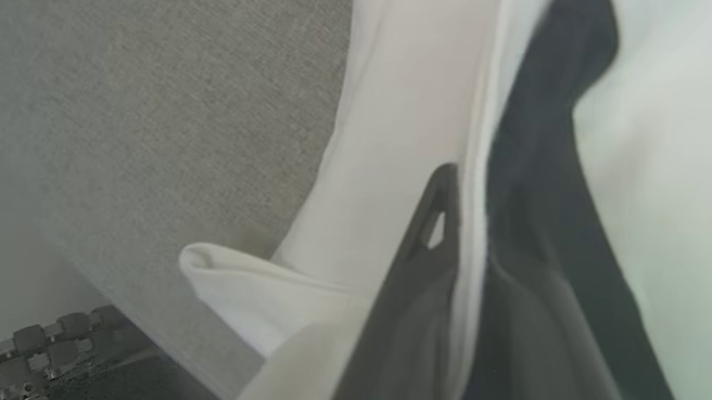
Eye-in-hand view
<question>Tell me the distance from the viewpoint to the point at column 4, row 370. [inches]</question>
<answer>It's 20.4 inches away.</answer>
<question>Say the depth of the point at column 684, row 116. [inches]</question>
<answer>It's 5.5 inches away.</answer>
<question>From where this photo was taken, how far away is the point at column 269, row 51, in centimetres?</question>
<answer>Looks like 19.6 centimetres.</answer>
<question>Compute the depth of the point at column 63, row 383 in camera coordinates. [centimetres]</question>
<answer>Close to 53.3 centimetres.</answer>
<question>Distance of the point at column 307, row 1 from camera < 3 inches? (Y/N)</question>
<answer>N</answer>
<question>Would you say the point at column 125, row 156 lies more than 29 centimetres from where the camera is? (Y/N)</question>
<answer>N</answer>
